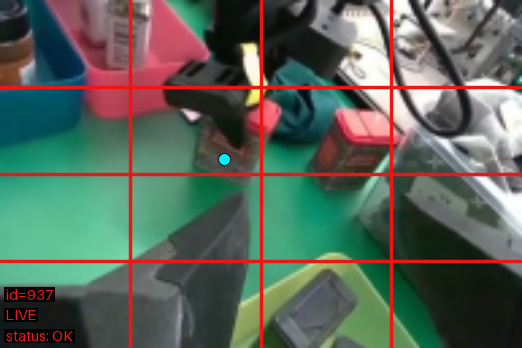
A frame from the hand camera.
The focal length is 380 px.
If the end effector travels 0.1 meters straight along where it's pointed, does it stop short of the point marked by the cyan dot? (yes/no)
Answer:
yes
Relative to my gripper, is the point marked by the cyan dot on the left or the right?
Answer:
left
